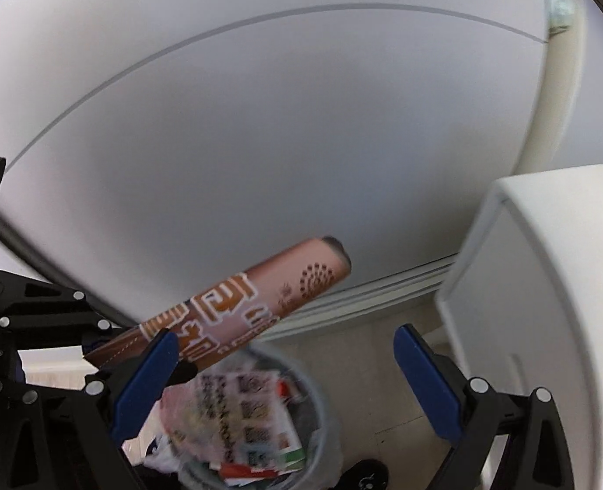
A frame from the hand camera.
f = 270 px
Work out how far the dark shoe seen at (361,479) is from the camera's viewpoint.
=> 418 millimeters
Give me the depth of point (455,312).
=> 335 millimeters
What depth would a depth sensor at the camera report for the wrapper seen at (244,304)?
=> 151 millimeters
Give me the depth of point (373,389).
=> 564 millimeters
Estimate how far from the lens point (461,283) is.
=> 303 millimeters
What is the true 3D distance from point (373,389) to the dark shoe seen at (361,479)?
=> 231 millimeters
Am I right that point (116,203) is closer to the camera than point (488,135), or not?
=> yes
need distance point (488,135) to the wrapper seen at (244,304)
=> 424 millimeters
